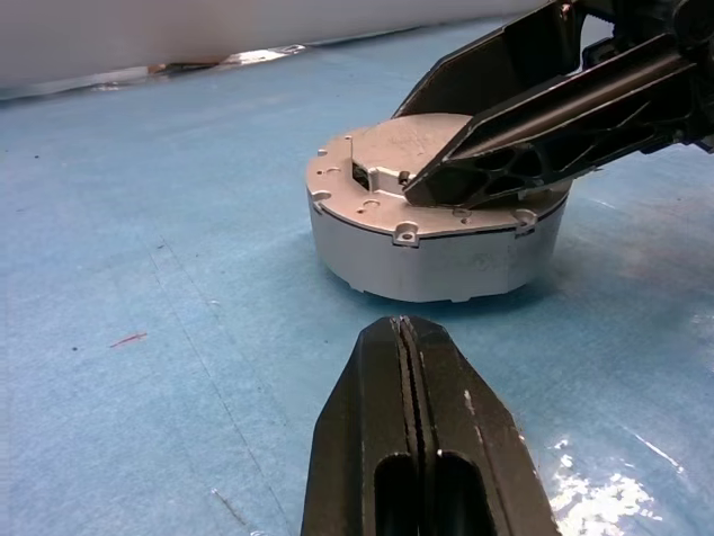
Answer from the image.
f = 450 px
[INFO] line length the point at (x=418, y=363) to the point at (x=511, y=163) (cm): 6.8
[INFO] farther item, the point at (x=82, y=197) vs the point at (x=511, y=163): point at (x=82, y=197)
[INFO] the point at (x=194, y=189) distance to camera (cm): 24.8
